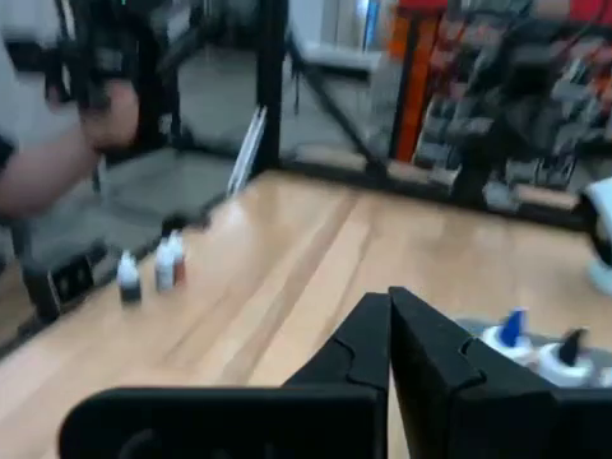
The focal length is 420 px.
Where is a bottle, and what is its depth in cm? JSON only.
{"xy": [129, 281], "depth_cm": 38.3}
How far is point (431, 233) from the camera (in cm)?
60.4
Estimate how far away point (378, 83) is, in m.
2.652
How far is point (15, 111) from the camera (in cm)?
183.6
